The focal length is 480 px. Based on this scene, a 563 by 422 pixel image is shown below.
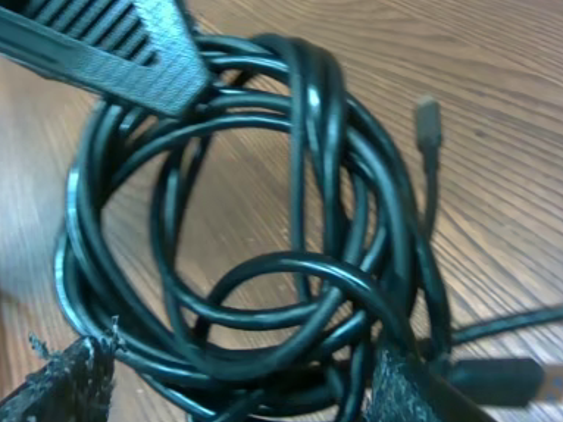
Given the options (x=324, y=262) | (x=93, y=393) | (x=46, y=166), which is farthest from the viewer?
(x=46, y=166)

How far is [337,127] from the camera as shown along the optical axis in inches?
4.40

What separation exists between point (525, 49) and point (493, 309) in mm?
212

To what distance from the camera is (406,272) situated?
0.381 ft

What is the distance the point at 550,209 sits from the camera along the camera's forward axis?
0.299 m

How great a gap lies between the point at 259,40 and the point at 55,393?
0.318 ft

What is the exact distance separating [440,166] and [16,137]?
527mm

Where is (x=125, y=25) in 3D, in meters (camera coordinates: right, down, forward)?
(-0.042, -0.050, 0.124)

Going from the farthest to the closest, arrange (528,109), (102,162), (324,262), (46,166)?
1. (46,166)
2. (528,109)
3. (102,162)
4. (324,262)

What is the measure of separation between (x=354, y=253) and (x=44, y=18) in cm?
10.5

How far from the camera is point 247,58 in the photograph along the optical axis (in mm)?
126

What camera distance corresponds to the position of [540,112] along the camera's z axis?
337 millimetres

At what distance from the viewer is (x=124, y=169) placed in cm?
13.9

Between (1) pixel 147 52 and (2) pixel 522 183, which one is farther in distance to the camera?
(2) pixel 522 183

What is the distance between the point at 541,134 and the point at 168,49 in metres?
0.289

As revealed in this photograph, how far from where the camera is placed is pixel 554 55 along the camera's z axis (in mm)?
357

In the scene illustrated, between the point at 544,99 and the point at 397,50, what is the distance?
130mm

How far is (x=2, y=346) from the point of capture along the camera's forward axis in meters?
0.404

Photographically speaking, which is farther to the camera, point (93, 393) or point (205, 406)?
point (205, 406)

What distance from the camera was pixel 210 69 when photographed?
0.418ft

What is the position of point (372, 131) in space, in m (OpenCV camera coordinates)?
(0.022, -0.020, 0.119)

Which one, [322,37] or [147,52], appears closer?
[147,52]

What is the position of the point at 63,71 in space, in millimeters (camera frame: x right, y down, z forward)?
(-60, -39, 126)
